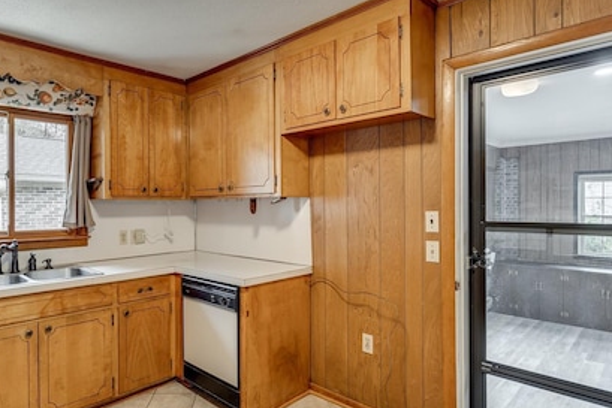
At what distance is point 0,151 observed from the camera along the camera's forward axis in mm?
2493

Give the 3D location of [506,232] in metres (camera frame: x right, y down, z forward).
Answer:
(1.02, 0.15, 2.31)

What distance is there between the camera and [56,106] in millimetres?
2602

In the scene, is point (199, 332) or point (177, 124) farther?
point (177, 124)

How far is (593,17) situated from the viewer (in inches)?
76.3

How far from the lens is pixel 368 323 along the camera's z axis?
264cm

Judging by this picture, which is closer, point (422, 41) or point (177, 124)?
point (422, 41)

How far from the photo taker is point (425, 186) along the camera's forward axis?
239 centimetres

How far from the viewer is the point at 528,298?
7.52 ft

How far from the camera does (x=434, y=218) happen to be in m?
2.36

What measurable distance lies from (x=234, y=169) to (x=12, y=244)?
62.0 inches

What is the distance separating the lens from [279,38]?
2.67 metres

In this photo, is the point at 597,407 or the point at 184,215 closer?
the point at 597,407

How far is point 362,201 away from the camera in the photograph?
266 centimetres

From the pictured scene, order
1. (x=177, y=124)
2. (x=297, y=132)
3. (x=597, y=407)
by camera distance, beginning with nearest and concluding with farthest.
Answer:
(x=597, y=407) < (x=297, y=132) < (x=177, y=124)

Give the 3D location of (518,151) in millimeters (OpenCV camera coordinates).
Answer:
(1068, -269, 2291)

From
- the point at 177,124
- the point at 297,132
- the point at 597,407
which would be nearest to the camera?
the point at 597,407

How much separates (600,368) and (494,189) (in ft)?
3.08

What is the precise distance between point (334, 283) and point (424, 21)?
1643 millimetres

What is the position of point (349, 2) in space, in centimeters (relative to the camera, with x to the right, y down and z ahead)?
(22, -109, 226)

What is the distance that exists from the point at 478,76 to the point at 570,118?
18.6 inches

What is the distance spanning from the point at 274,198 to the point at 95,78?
1.58m

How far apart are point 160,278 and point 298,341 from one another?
1.06 metres
